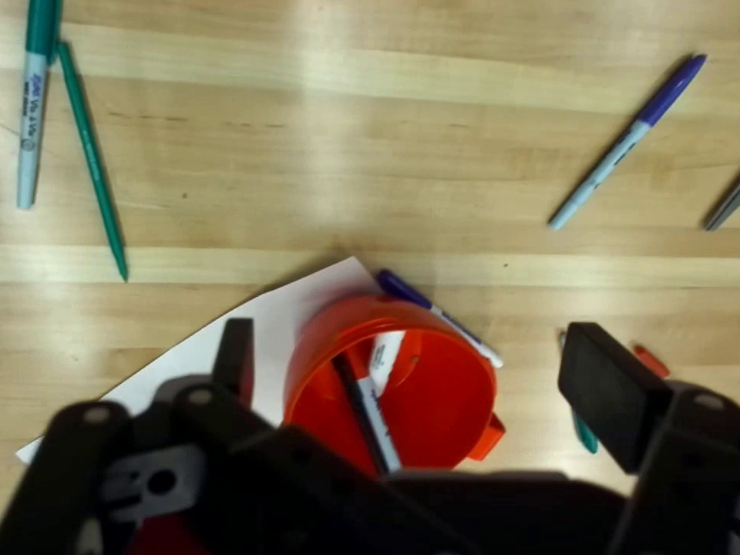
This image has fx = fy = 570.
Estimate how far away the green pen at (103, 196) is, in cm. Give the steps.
Actual span ≈ 14.4 cm
Edges: (61, 41), (126, 281)
Span in the image = √((126 - 61)² + (281 - 41)²) = 249 px
Depth = focal length · actual span / span in the image = 570 · 14.4 / 249 = 33.0 cm
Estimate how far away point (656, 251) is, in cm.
43.6
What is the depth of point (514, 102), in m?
0.365
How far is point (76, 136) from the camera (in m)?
0.330
